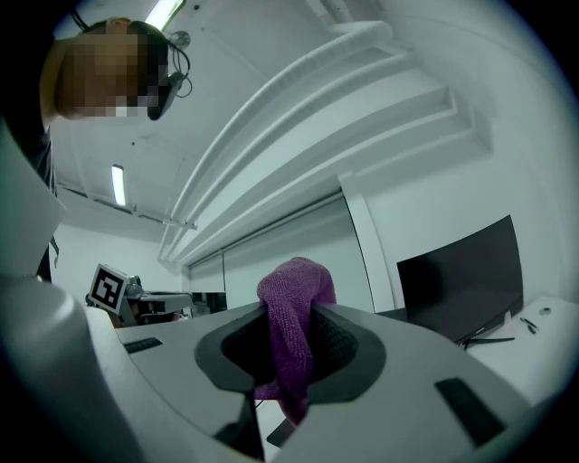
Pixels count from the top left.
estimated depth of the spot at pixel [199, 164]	78.0 centimeters
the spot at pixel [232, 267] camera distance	161.0 centimeters
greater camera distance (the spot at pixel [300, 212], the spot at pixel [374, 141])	the spot at pixel [300, 212]
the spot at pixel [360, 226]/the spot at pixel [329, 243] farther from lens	the spot at pixel [329, 243]
